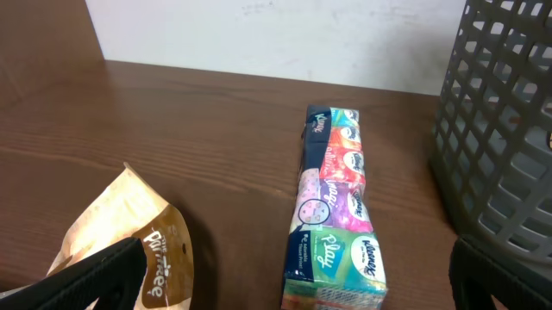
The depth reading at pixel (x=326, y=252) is 20.7 centimeters.
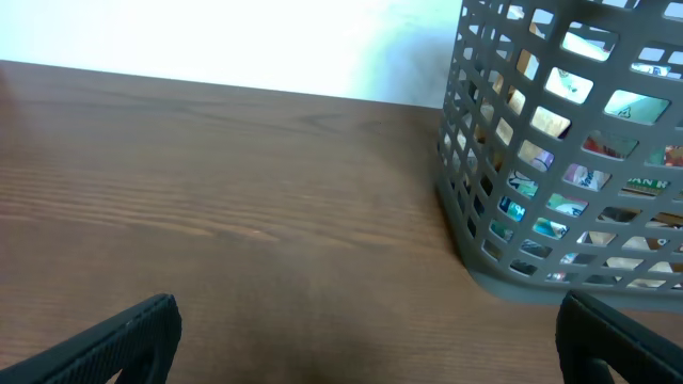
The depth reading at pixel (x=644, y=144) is 17.9 centimeters.
